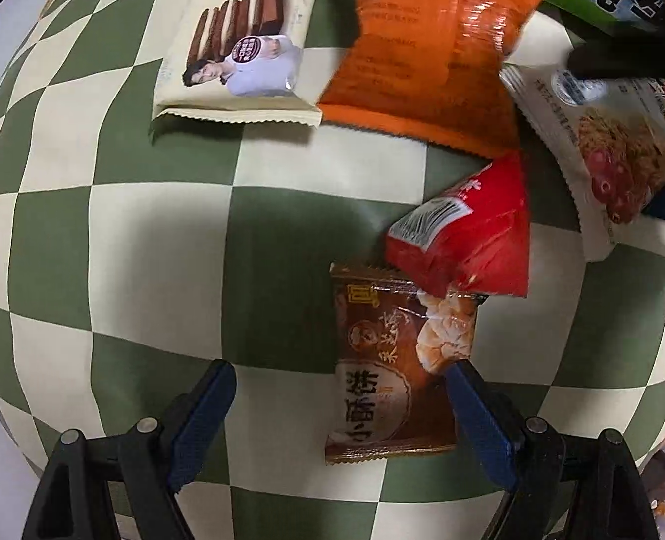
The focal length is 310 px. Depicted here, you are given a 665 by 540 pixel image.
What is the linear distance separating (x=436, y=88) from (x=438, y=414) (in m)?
0.124

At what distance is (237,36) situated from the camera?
9.5 centimetres

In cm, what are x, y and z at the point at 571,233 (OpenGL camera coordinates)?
(10.3, 1.7, -10.1)

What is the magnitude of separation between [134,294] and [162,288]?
0.017m

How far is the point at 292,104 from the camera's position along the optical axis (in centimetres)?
10.1

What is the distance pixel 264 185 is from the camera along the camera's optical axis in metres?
0.110

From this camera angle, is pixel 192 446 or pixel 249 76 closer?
pixel 192 446

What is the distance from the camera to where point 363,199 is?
0.109 meters

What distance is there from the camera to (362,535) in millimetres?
116

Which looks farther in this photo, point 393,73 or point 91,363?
point 91,363

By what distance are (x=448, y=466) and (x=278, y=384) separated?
8.7 centimetres

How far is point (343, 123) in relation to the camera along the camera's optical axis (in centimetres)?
10.8

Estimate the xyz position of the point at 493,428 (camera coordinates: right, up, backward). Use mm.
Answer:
(44, -43, -67)

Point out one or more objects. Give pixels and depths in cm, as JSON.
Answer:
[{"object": "orange packet", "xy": [432, 51], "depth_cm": 8.5}, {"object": "green-and-cream checked cloth", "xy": [140, 249], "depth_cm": 11.4}, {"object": "cream Franzzi wafer packet", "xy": [249, 36], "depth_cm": 9.5}, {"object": "brown snack packet", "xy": [392, 363], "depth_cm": 10.5}, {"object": "red packet", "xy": [467, 234], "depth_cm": 8.5}]

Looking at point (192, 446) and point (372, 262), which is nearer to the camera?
point (192, 446)

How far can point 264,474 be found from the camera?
120mm

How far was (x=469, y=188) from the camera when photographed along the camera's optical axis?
90 mm
